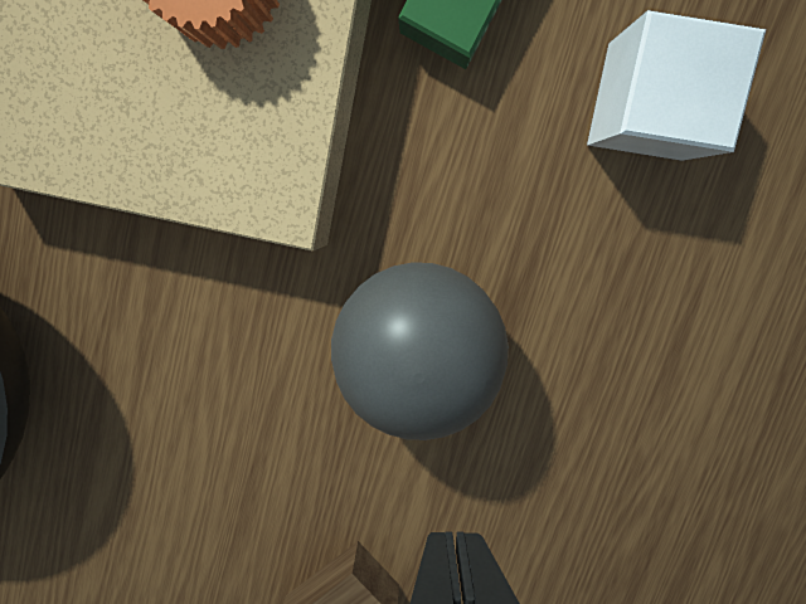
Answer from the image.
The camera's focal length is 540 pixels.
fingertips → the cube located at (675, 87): 0.163 meters.
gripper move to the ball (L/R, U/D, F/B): 0.004 meters to the left / 0.012 meters up / 0.076 meters forward.
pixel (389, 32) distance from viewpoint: 0.216 meters.
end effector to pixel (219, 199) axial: 0.113 meters.
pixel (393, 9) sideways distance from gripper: 0.014 meters to the left.
